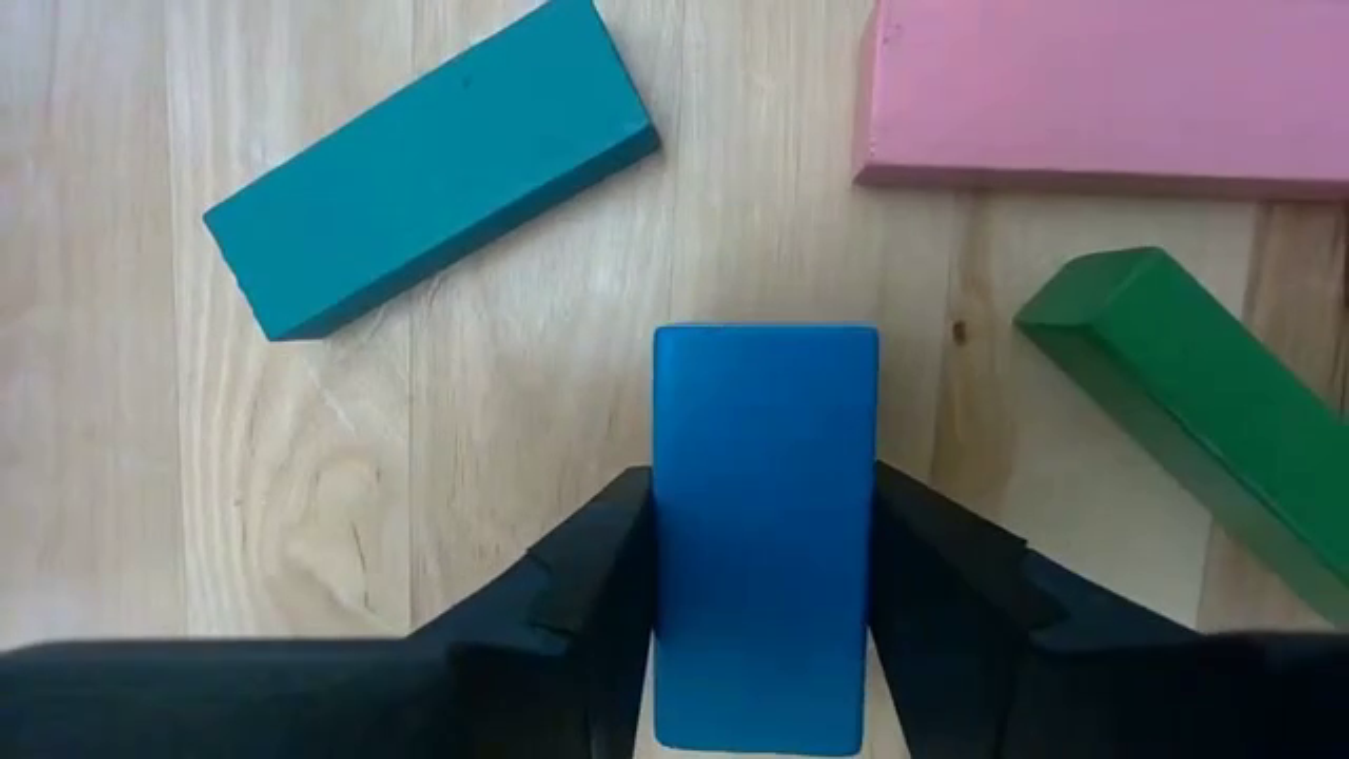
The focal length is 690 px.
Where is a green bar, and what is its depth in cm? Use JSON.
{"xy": [1202, 412], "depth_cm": 9.1}
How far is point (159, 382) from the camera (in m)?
0.13
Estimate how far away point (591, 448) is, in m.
0.12
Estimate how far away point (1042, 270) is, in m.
0.11
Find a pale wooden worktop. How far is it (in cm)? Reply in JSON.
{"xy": [251, 507], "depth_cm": 12.9}
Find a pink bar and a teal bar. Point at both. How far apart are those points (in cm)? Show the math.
Pink bar: pixel (1107, 89), depth ≈ 9.4 cm
Teal bar: pixel (433, 163), depth ≈ 10.5 cm
Difference in the image plane ≈ 9.8 cm
Depth difference = 10.5 - 9.4 = 1.1 cm
Total distance = √(difference in the image plane² + depth difference²) = √(9.8² + 1.1²) = 9.9 cm
